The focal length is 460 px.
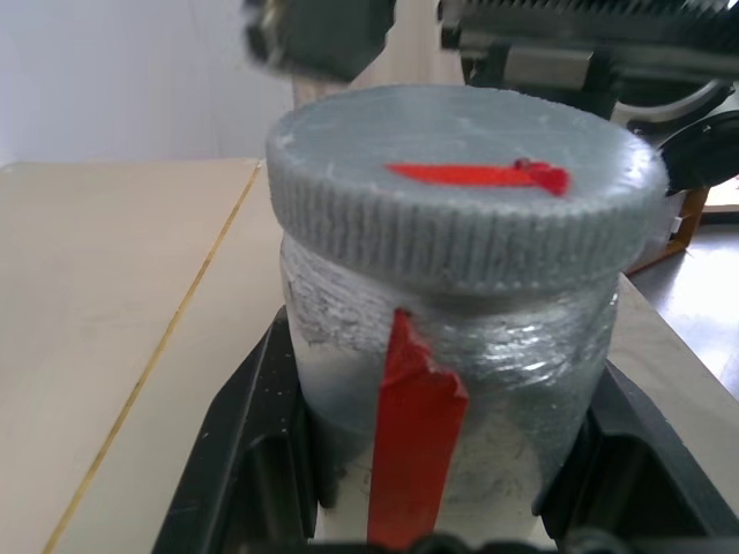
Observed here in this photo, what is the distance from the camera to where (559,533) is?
67 millimetres

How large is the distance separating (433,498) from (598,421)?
2.4 cm

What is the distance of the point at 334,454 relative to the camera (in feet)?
0.206

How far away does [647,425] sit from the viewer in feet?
0.199

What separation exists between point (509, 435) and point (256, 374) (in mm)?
36

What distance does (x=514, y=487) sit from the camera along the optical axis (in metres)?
0.061

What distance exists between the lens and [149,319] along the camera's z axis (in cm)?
35.1

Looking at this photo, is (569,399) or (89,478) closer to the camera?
(569,399)

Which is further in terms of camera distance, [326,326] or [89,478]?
[89,478]

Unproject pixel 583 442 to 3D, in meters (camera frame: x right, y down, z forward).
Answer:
(0.029, 0.022, 0.062)

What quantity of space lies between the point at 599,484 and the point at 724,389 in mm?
281

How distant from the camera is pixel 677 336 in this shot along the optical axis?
31.1 cm

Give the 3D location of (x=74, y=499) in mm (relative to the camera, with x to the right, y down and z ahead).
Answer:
(-151, 113, 232)

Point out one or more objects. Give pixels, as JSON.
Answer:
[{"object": "small cylindrical jar", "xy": [445, 382]}, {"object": "ribbed round grey lid", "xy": [462, 186]}]

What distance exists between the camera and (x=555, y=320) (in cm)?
5.3

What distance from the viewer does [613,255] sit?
0.052m

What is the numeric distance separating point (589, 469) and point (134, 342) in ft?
1.098
